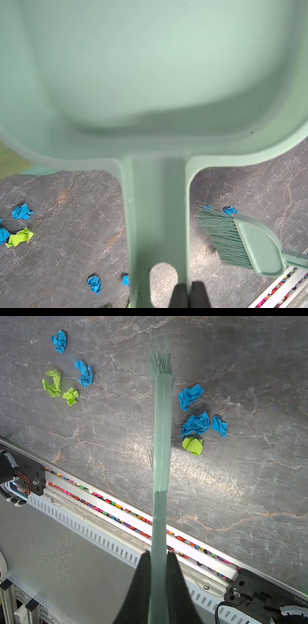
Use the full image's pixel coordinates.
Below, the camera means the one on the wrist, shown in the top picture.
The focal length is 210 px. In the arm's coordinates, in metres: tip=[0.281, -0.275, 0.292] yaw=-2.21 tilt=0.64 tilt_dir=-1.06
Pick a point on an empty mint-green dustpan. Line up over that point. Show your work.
Empty mint-green dustpan: at (157, 73)
Spot straight below the gripper: (134, 227)
Gap right in the image ≈ -0.014 m (measured in the arm's xy plane; from this camera angle, the point appears right of the landing spot)
Gap up in the image ≈ 0.091 m
Image right, in the arm's axes = (cos(yaw), sin(yaw)) = (cos(-2.21), sin(-2.21)) = (-0.597, -0.803)
Image up, in the arm's axes = (-sin(yaw), cos(yaw)) = (0.803, -0.597)
Move = gap right · image right + gap up · image up = -0.014 · (-0.597, -0.803) + 0.091 · (0.803, -0.597) = (0.081, -0.043) m
New position = tip + move = (0.281, -0.275) + (0.081, -0.043) = (0.362, -0.318) m
Length of the move = √(0.081² + (-0.043)²) = 0.092 m
Lined up to begin with (within 0.02 m)? 0.092 ≥ 0.02, so no
